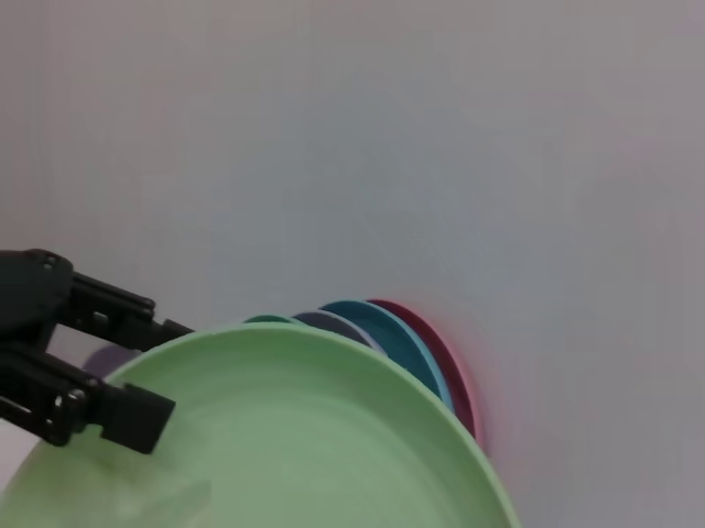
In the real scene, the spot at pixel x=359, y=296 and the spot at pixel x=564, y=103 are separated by 215 mm, point to point.
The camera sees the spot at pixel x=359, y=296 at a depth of 539 mm.
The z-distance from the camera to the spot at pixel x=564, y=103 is 422 mm.
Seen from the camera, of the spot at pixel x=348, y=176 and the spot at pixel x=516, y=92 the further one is the spot at pixel x=348, y=176.
